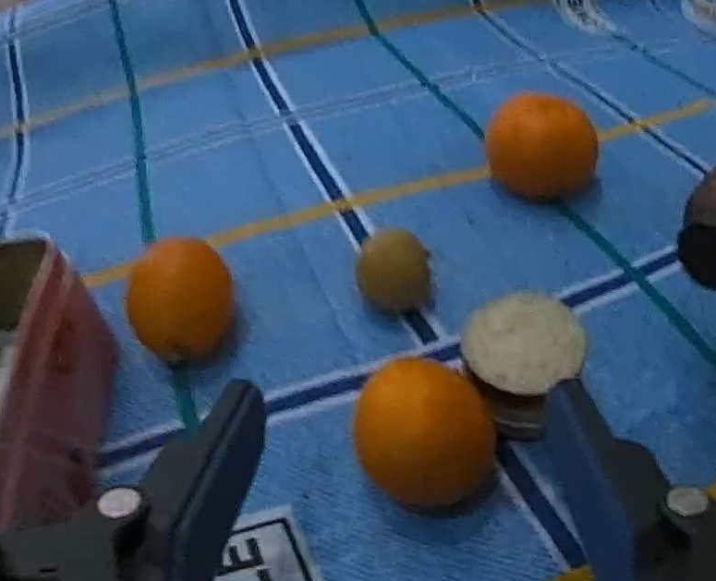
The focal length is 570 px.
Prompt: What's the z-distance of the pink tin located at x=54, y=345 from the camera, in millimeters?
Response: Roughly 143 mm.

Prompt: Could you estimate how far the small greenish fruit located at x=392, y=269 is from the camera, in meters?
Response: Roughly 0.176 m.

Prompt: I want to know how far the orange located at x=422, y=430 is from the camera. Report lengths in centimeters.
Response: Roughly 12.5 cm.

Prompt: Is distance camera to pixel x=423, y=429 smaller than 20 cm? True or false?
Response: True.

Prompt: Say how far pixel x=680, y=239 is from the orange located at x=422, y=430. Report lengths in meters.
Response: Roughly 0.077 m.

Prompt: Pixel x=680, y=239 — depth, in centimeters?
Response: Roughly 12.0 cm.

